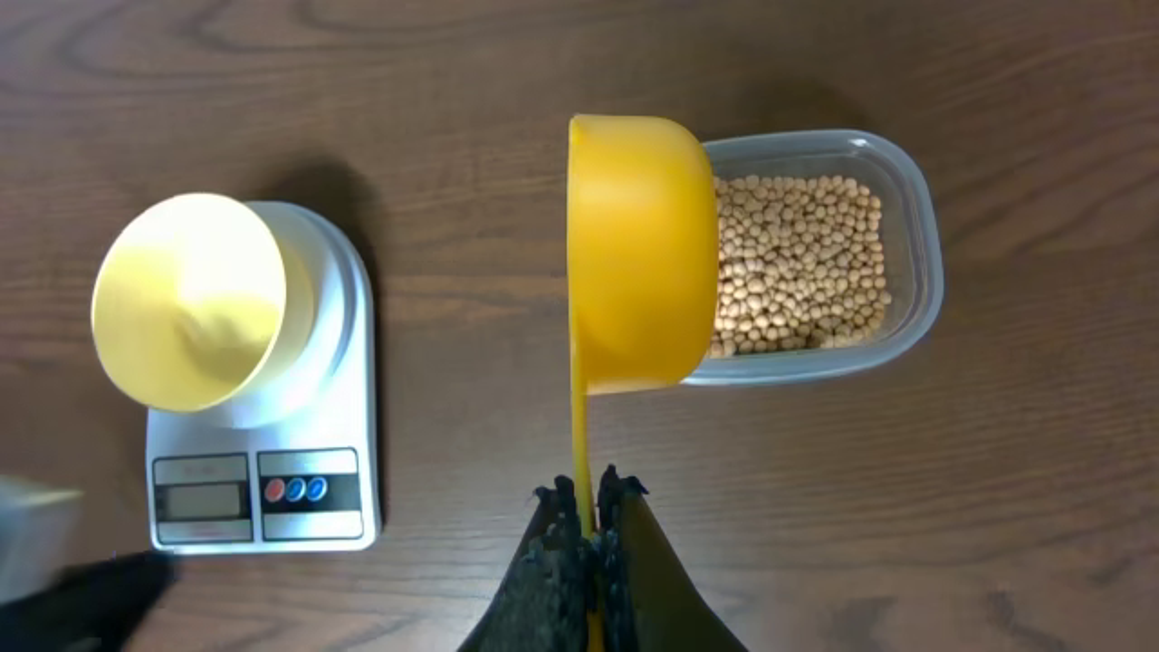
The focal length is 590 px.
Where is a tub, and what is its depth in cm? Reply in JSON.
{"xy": [915, 236], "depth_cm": 27.2}
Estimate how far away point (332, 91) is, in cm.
41.4
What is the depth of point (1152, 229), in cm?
32.2
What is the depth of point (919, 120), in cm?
35.0
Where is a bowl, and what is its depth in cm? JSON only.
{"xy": [191, 297], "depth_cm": 35.7}
